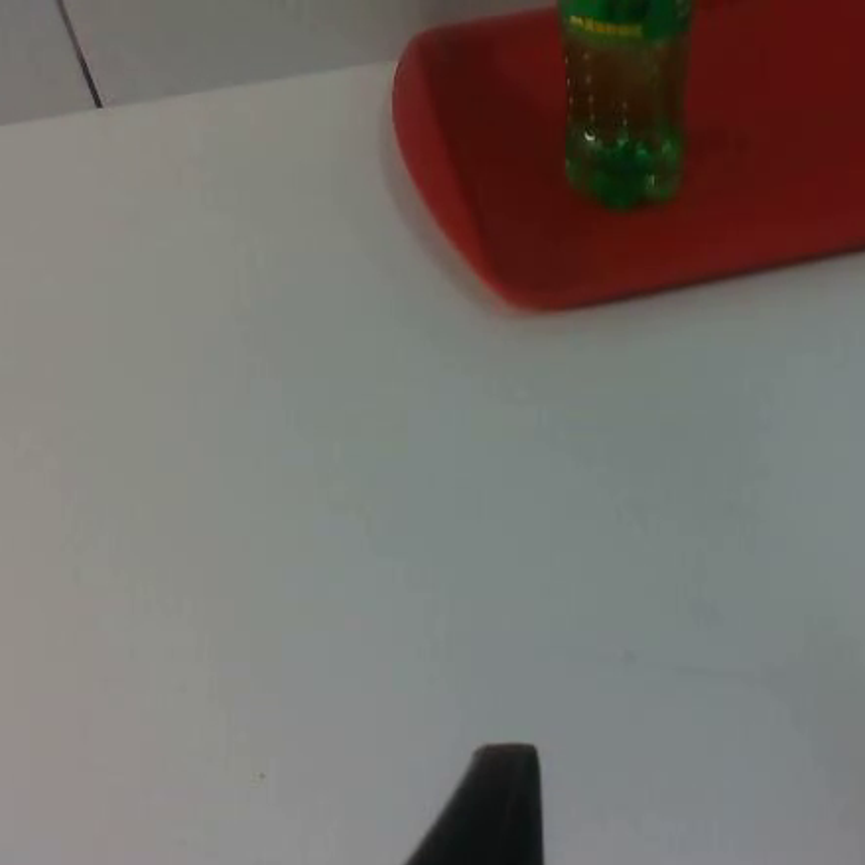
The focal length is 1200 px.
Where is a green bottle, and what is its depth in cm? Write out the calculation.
Pixel: (625, 44)
Edges: (568, 104), (682, 104)
Span in the image = 682 - 568 = 114 px
Real span ≈ 5.6 cm
Depth = focal length · real span / span in the image = 1200 · 5.6 / 114 = 58.9 cm
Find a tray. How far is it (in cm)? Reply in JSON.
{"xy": [856, 123], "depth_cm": 66.9}
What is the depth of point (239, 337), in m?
0.58
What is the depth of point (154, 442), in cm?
53.5
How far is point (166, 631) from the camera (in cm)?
47.2
